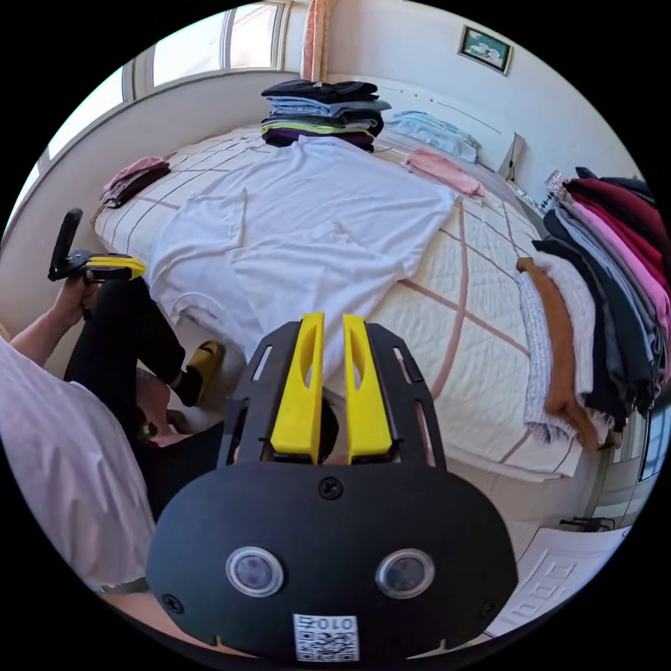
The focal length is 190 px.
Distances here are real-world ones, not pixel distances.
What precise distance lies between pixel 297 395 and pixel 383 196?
1.315 ft

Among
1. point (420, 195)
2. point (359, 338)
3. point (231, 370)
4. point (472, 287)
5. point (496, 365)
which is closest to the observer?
point (359, 338)

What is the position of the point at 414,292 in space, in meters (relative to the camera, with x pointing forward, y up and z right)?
(0.222, 0.061, 0.097)

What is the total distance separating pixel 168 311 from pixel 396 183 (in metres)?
0.550

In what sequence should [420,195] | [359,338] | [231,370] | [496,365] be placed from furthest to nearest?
[231,370]
[420,195]
[496,365]
[359,338]

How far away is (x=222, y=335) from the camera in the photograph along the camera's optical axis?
0.257 m

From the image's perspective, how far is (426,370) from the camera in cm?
19.5

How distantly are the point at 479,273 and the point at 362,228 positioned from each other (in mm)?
201

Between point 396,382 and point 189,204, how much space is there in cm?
45.0

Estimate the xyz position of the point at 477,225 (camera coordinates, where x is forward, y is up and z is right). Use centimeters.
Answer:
(33.0, 26.9, 32.9)

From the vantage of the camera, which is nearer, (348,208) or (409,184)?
(348,208)

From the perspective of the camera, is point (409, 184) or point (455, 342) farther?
point (409, 184)

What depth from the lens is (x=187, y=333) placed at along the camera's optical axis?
0.712 m

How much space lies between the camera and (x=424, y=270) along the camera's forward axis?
237 mm

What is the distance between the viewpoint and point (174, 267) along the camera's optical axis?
23.5cm

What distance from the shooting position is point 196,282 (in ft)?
0.763

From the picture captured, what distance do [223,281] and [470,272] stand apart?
356 millimetres

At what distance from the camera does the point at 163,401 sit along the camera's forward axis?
40.8 cm

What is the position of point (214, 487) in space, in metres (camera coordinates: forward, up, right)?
(0.041, -0.042, -0.035)

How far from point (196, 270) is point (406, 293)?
0.942 ft

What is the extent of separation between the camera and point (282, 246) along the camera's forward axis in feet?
0.755

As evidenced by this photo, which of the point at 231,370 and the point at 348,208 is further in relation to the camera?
the point at 231,370

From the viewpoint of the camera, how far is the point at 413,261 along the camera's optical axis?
0.231 m
